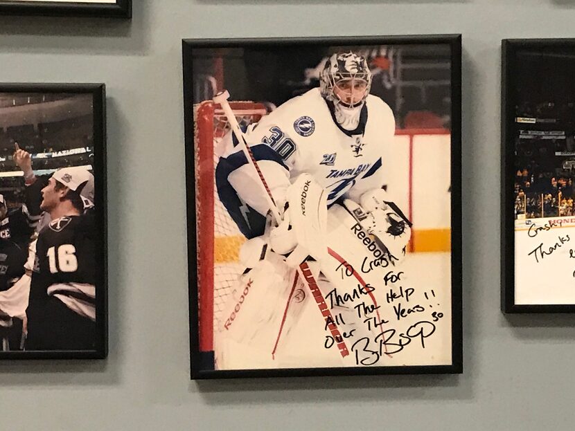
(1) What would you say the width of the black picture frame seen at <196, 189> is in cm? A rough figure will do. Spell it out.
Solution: Twenty-two centimetres
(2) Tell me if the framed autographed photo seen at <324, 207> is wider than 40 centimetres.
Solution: No
